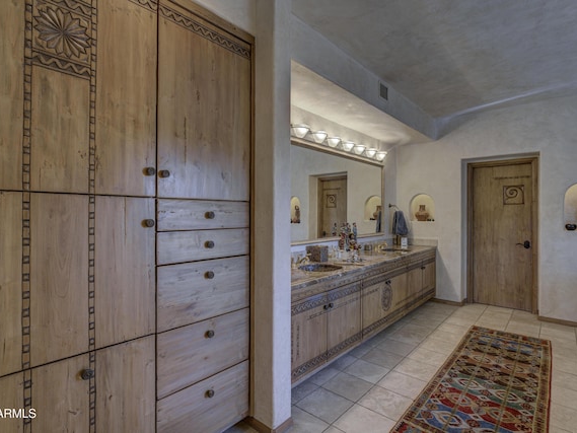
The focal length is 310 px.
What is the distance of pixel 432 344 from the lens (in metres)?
3.37

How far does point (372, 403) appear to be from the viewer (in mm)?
2313

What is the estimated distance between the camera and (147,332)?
1.52 meters

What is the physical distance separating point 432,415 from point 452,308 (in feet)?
9.44

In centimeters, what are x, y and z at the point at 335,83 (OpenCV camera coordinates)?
(41, -117, 272)

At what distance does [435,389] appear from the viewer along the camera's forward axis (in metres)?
2.47

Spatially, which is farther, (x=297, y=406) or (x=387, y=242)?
(x=387, y=242)

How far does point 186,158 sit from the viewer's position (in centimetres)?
168

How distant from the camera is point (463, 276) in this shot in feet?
15.9

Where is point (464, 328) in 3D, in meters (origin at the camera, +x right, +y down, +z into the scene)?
(2.20, 1.39, 3.85)

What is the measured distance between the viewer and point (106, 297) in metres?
1.39

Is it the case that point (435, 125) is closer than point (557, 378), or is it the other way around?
point (557, 378)

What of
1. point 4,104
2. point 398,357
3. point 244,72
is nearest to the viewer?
point 4,104

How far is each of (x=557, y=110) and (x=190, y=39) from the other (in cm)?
463

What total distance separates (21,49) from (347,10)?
79.8 inches

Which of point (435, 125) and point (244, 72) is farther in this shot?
point (435, 125)

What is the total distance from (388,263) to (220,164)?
244 centimetres

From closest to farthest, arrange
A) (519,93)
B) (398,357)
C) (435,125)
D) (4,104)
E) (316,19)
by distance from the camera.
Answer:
(4,104)
(316,19)
(398,357)
(519,93)
(435,125)

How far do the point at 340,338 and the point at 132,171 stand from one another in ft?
7.22

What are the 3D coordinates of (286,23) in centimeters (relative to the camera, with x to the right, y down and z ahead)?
(-1, -124, 199)

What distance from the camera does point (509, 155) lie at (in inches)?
172

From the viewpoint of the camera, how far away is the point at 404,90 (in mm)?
3692

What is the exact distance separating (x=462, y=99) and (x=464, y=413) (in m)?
3.54
